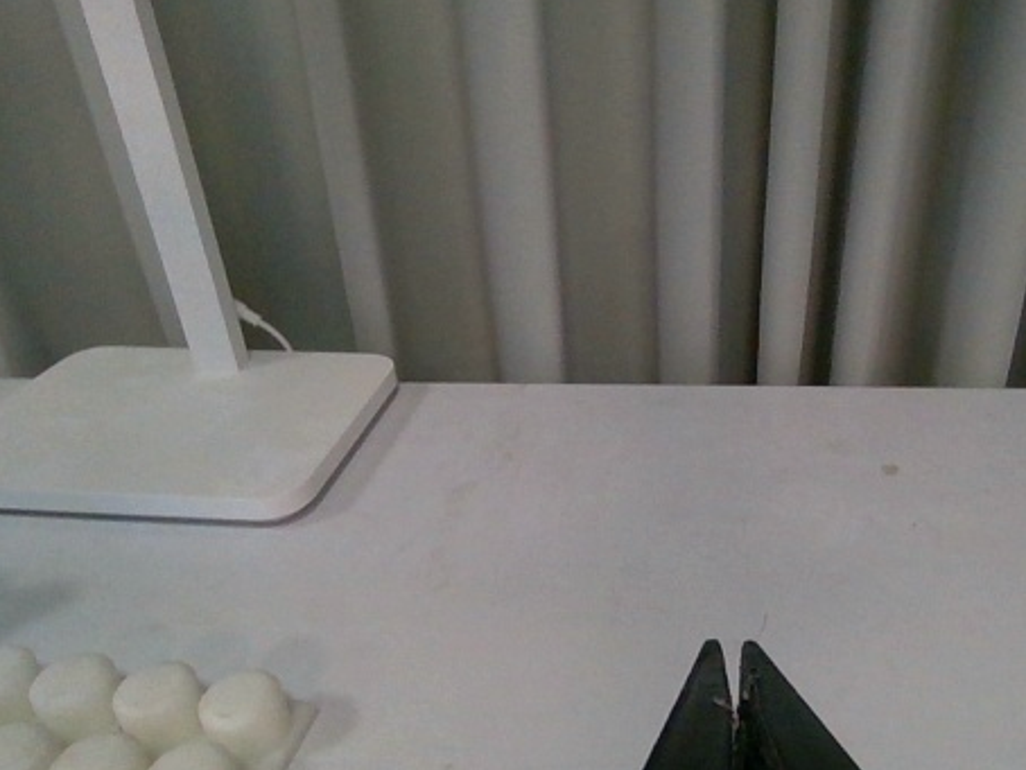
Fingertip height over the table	16.9 centimeters.
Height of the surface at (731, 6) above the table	20.8 centimeters.
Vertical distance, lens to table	23.9 centimeters.
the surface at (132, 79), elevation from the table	18.4 centimeters.
